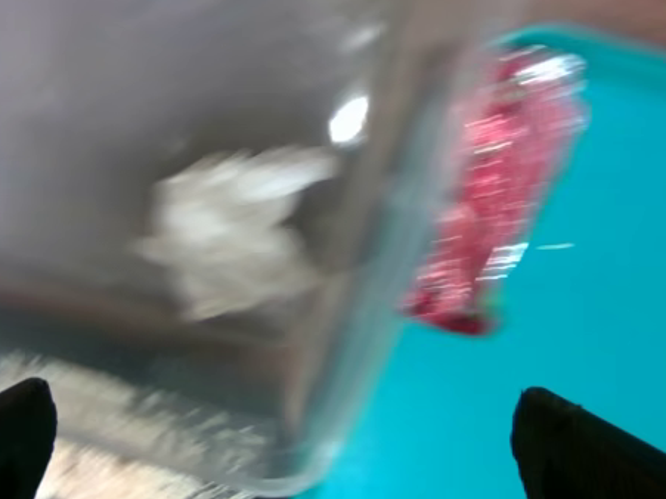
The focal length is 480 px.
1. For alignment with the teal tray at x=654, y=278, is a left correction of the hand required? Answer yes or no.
No.
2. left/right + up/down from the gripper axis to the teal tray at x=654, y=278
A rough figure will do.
Right: 7in / down: 2in.
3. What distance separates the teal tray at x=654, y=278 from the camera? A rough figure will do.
Approx. 10in.
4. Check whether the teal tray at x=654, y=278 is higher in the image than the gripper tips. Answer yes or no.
Yes.
